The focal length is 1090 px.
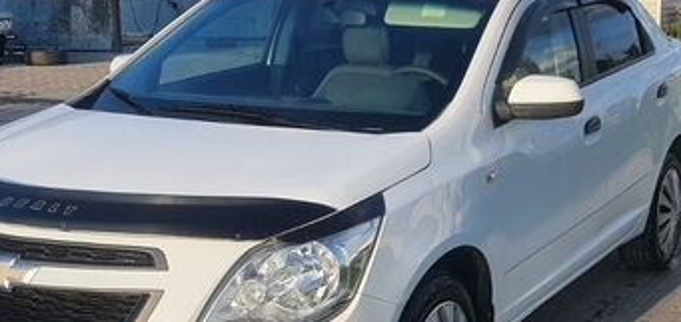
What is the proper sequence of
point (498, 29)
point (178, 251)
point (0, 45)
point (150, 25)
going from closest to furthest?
point (178, 251) < point (498, 29) < point (0, 45) < point (150, 25)

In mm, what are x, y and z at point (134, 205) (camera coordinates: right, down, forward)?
(-585, 128, 3200)

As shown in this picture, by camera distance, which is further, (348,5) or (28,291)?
(348,5)

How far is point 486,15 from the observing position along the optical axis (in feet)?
14.3

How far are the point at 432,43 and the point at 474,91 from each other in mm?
387

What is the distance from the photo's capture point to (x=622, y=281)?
5.89 meters

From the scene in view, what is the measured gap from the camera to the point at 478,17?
14.3 feet

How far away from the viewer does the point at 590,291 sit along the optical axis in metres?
5.72

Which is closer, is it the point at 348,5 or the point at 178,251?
the point at 178,251

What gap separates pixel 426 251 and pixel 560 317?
2.09 meters

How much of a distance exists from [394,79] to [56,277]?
1556mm

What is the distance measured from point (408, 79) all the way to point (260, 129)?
2.09 feet

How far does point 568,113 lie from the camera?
4011 mm

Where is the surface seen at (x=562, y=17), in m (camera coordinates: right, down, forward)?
(1.01, -0.65, 4.89)

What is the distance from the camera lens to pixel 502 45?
424cm

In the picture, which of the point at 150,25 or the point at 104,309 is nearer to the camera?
the point at 104,309

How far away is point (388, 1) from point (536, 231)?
3.72 feet

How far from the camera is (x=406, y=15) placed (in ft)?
14.7

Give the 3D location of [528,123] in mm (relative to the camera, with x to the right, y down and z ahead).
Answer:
(732, -149, 4200)

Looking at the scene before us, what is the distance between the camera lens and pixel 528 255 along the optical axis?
4243 mm

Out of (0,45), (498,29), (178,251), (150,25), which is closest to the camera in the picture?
(178,251)

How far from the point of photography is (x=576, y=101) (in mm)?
4017

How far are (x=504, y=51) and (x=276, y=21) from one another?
105 cm
